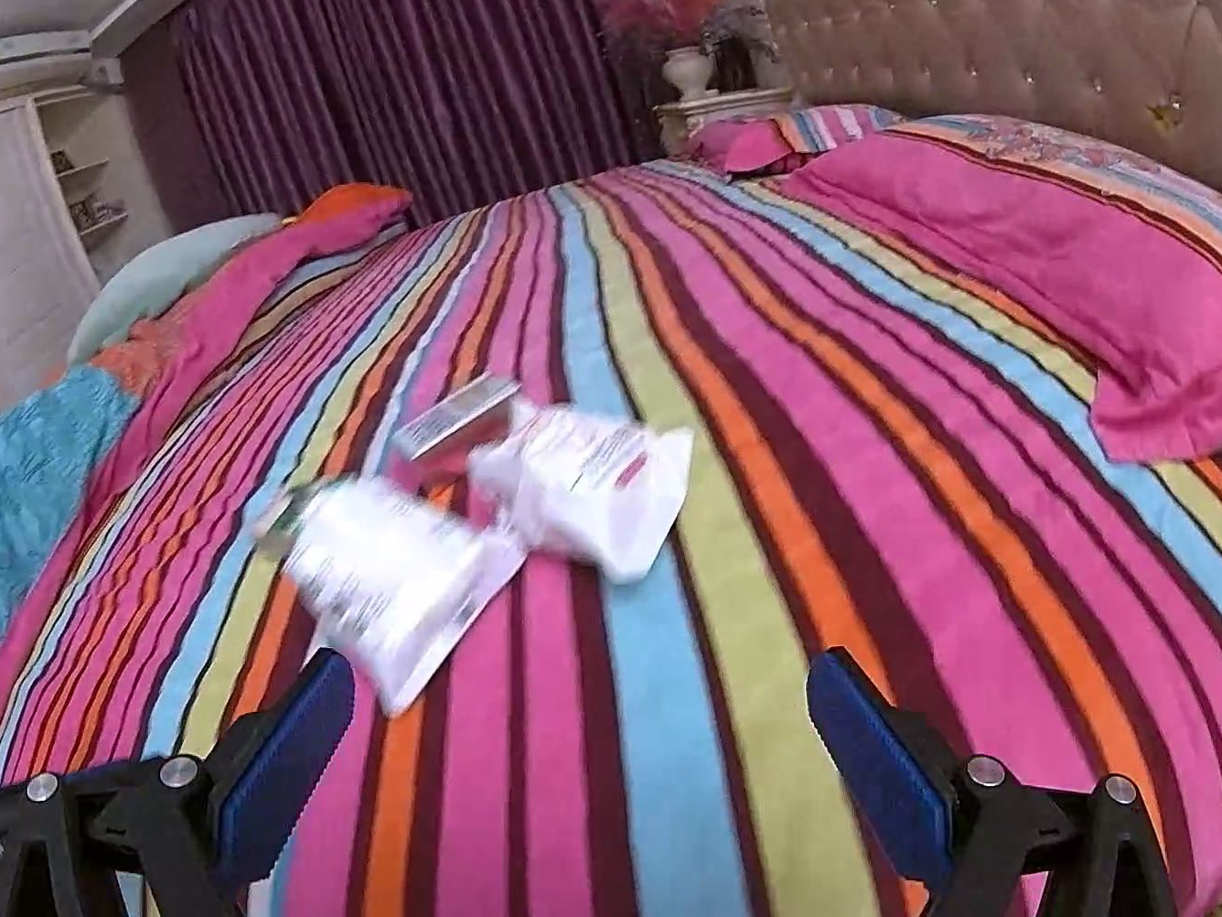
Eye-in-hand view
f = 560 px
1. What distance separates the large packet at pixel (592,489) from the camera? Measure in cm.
23.6 cm
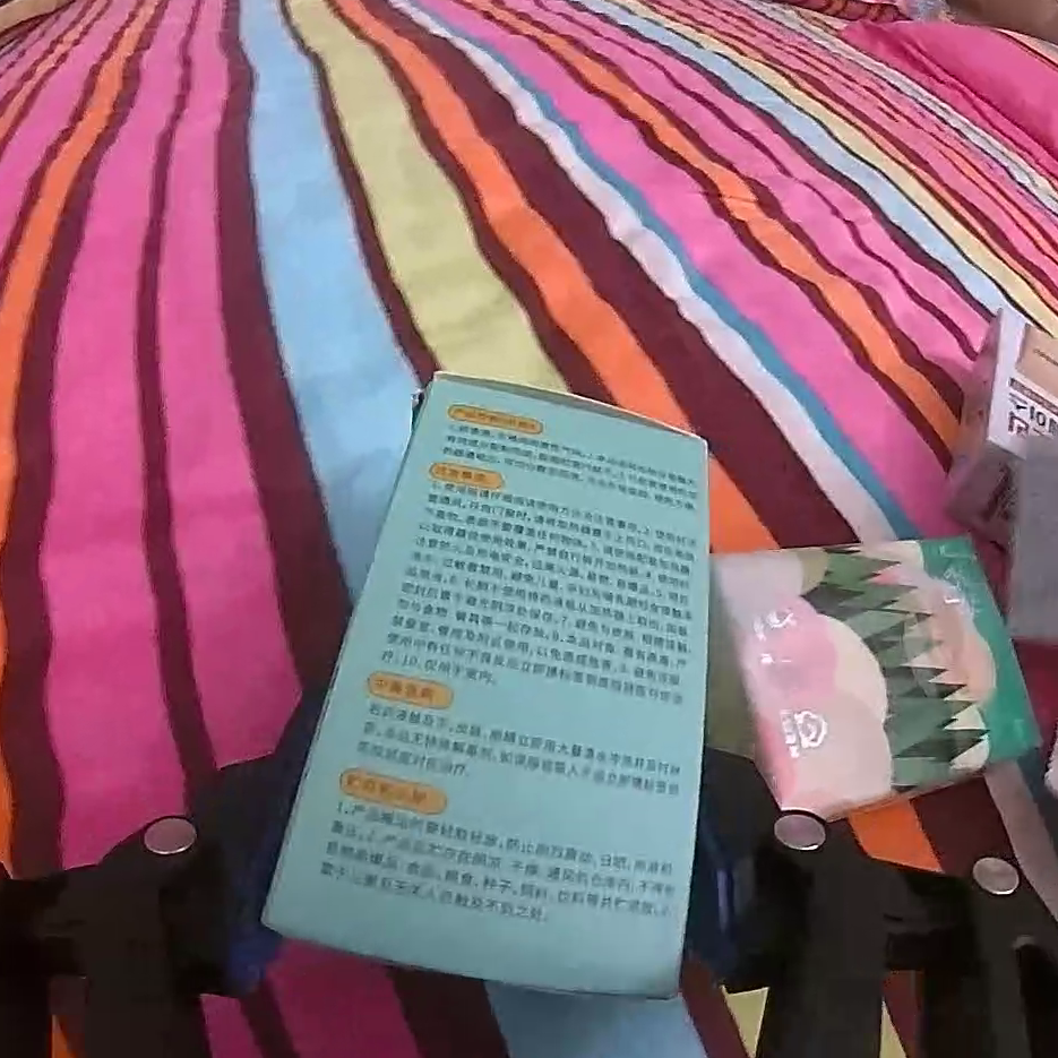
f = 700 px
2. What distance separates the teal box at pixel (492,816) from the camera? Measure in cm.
7.2 cm
